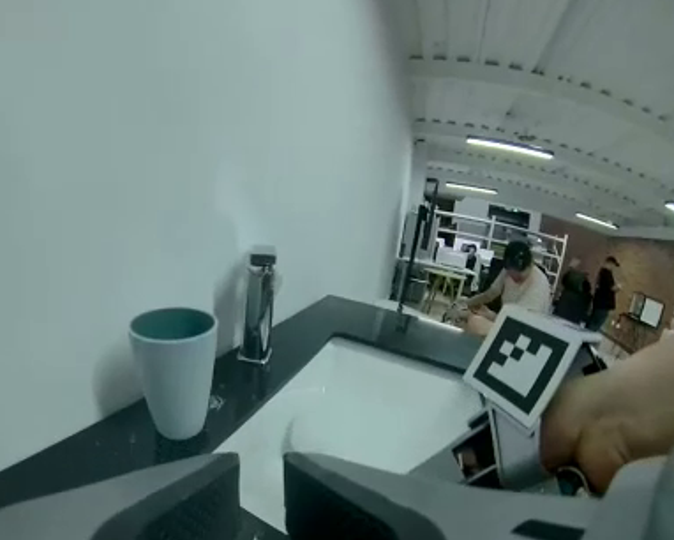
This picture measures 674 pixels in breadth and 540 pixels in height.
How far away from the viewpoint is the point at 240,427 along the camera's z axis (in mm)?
321

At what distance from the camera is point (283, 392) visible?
1.435 ft

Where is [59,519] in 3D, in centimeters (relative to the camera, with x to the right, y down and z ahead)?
(-6.0, 5.6, 2.1)

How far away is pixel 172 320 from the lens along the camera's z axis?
30.5cm

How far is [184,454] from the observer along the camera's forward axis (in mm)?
240

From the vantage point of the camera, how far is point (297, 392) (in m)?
0.455

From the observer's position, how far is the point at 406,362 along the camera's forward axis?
0.676m

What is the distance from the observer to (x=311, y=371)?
0.535 meters

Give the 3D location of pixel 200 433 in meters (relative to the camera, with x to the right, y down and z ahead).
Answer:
(-0.178, 0.222, 0.283)

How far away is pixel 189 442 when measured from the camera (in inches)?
10.30

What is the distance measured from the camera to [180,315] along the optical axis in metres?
0.312
